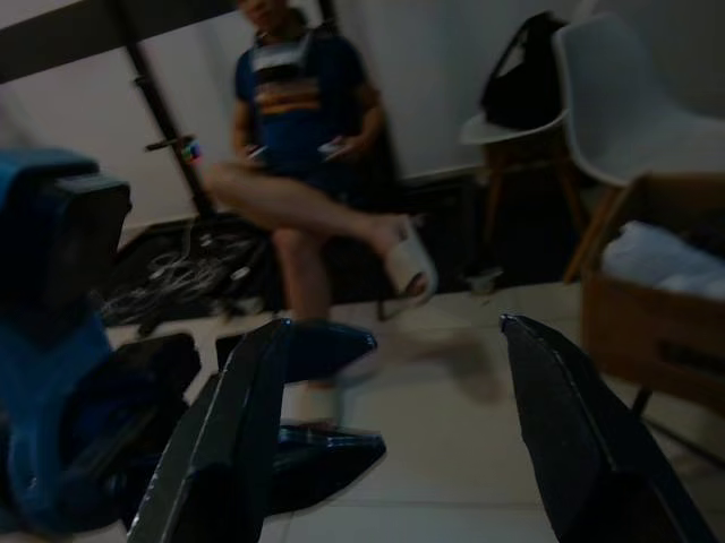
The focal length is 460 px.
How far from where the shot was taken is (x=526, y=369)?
0.320 ft

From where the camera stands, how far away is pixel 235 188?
3.437 ft

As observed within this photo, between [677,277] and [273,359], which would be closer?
[273,359]

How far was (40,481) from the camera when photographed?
147 millimetres

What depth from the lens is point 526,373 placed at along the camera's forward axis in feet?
0.320

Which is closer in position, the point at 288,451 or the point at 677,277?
the point at 288,451

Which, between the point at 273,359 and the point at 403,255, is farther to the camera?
the point at 403,255

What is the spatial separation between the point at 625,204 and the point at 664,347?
0.325 meters

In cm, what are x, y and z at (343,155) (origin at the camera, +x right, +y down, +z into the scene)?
(-5.5, -31.1, 131.5)

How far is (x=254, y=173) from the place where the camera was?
1071 millimetres

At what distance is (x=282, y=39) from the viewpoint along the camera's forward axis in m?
1.283

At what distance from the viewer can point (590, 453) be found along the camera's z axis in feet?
0.227

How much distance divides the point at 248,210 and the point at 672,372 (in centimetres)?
85.8

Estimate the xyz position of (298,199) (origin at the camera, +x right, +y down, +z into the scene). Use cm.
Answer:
(-14.6, -14.7, 104.6)

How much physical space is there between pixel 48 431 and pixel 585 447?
0.160 meters

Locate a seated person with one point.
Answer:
[300, 148]

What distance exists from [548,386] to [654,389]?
64.0cm

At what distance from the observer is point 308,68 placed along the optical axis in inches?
51.38
